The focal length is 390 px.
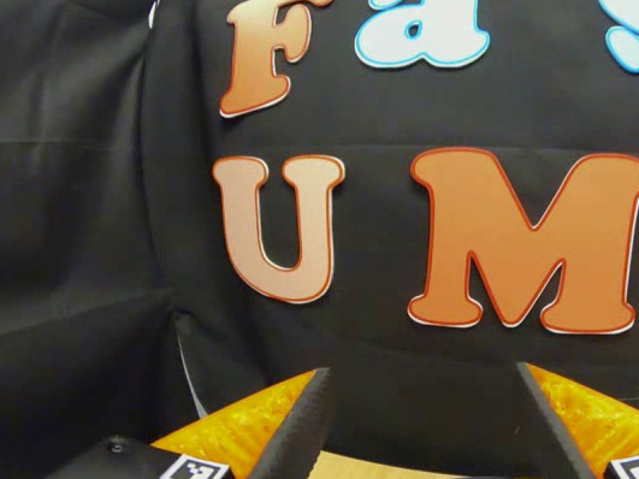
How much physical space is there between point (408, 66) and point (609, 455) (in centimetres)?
65.2

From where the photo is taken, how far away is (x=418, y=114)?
577mm

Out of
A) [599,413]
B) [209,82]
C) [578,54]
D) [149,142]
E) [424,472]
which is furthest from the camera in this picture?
[149,142]

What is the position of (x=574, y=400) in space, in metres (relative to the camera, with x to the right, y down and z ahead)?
(0.084, 0.068, 0.103)

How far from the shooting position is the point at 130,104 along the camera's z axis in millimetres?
889

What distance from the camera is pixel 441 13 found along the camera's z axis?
53.3cm

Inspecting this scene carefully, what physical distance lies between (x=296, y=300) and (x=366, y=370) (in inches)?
8.18

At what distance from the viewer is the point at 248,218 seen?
0.803 m

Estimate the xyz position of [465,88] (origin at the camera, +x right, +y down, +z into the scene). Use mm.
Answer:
(221, -272, 532)

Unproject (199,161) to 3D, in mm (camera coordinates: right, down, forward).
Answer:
(-298, -201, 885)

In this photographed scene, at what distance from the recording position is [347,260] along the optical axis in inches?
26.96

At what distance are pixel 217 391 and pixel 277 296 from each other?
48.0 cm

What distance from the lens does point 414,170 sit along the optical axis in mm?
587

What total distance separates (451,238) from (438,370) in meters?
0.274

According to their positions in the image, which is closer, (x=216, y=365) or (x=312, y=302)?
(x=312, y=302)

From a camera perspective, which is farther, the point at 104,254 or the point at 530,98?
the point at 104,254

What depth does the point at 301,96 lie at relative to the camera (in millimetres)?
689

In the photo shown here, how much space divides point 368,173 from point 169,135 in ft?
1.848

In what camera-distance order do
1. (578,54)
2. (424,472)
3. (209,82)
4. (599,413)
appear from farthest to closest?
(209,82) → (424,472) → (578,54) → (599,413)

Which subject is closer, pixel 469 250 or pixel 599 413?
pixel 599 413

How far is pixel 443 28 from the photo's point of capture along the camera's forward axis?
0.536 metres

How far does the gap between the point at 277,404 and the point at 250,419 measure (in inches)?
0.56

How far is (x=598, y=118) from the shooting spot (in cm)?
43.2
